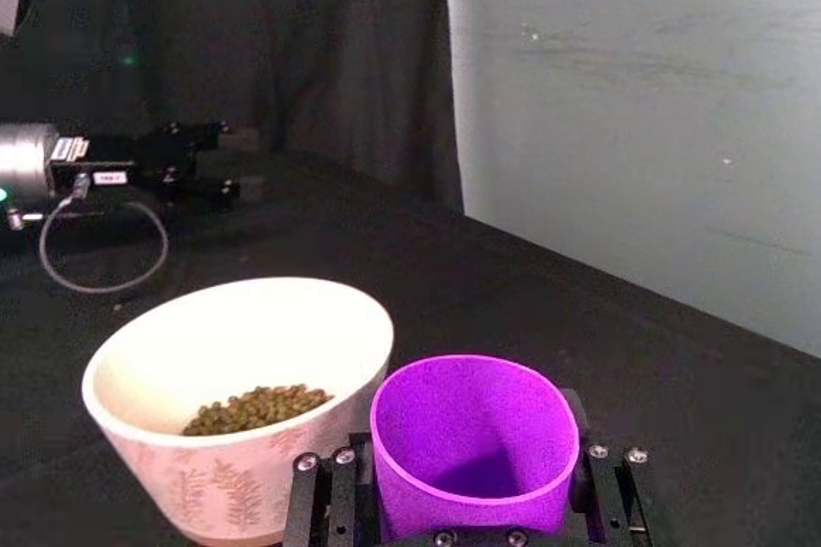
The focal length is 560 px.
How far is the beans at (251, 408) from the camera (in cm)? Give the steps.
Physical size ≈ 7.3 cm
Edge pixels: (184, 428), (321, 389)
Size in the image = √((321 - 184)² + (428 - 389)²) = 142 px
Depth = focal length · physical size / size in the image = 560 · 7.3 / 142 = 28.8 cm
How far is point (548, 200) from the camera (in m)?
0.909
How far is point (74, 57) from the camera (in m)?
0.783
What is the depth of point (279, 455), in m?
0.203
